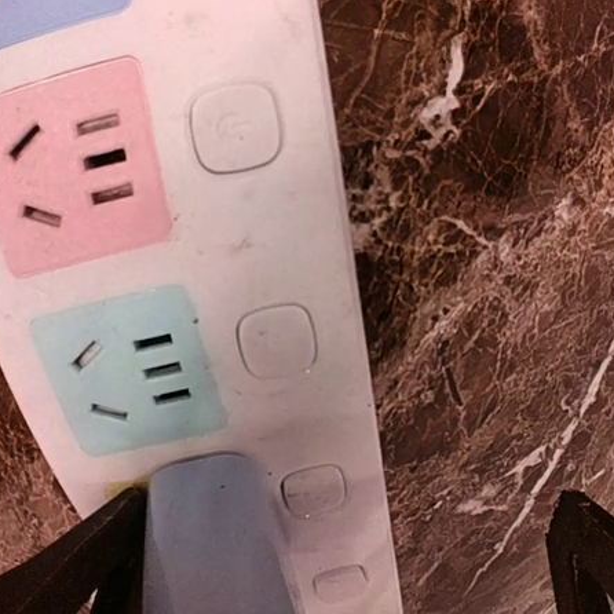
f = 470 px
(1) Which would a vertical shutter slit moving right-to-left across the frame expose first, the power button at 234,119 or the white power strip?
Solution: the power button
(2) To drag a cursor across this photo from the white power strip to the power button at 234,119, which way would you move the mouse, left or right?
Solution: right
